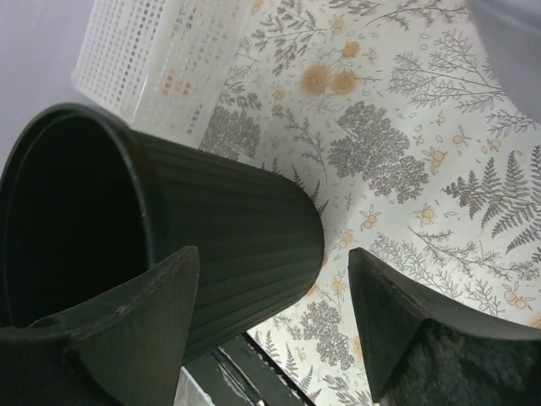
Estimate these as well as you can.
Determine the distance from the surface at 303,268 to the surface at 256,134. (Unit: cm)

20.8

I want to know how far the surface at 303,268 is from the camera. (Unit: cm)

39.6

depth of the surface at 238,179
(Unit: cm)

32.3

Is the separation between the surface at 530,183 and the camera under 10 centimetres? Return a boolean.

False

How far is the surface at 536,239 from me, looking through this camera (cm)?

32.5

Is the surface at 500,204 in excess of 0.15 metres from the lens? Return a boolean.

True

